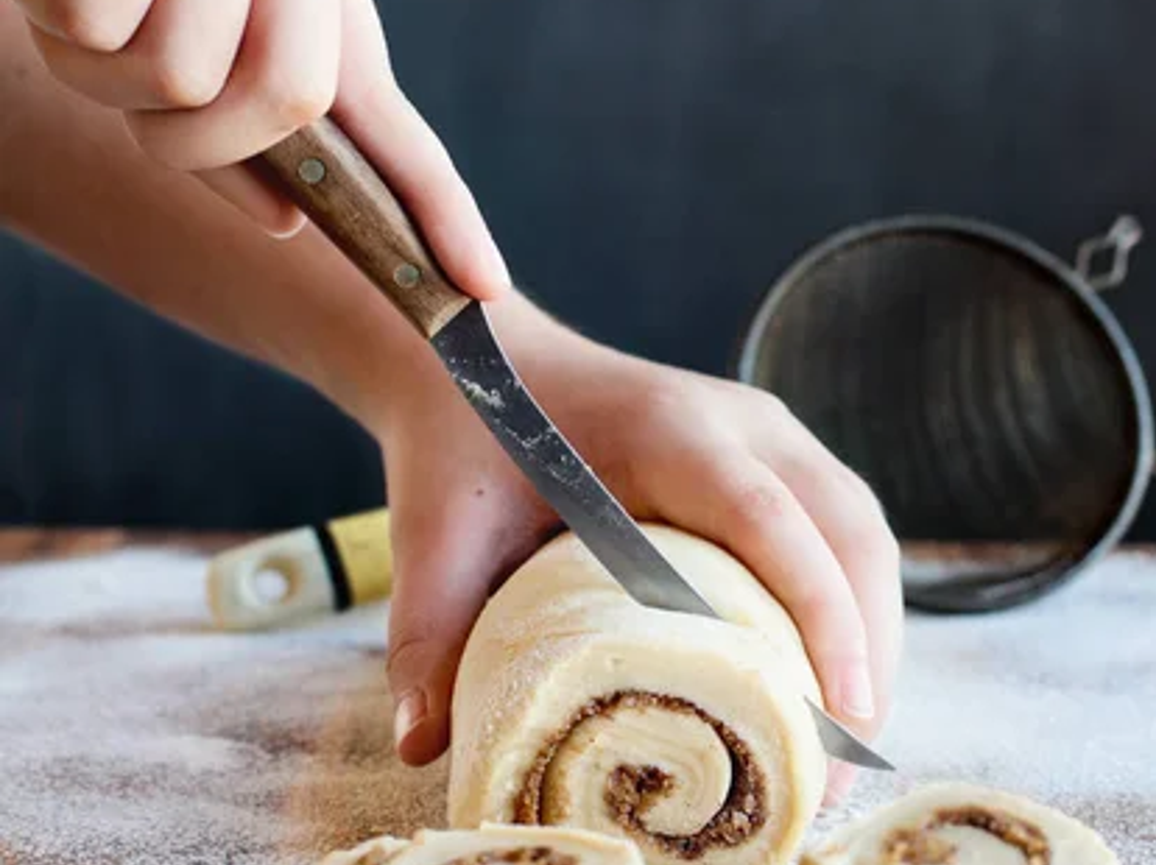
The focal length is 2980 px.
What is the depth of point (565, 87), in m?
1.165
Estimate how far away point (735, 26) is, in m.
1.164
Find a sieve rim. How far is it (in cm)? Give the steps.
Pixel: (1084, 297)
Opposite edges: (855, 224), (1107, 553)
Size in the image = sqrt((1107 - 855)**2 + (553 - 224)**2) = 414 px
True size ~ 13.6 cm
Depth = focal length * true size / size in the image = 2980 * 13.6 / 414 = 97.9 cm
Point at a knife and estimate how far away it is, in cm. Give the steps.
Pixel: (490, 375)
Opposite edges: (289, 140), (858, 765)
Size in the image = sqrt((858 - 289)**2 + (765 - 140)**2) = 845 px
True size ~ 20.0 cm
Depth = focal length * true size / size in the image = 2980 * 20.0 / 845 = 70.5 cm
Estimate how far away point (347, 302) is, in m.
0.832
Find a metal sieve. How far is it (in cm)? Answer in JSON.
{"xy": [975, 400], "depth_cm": 110.0}
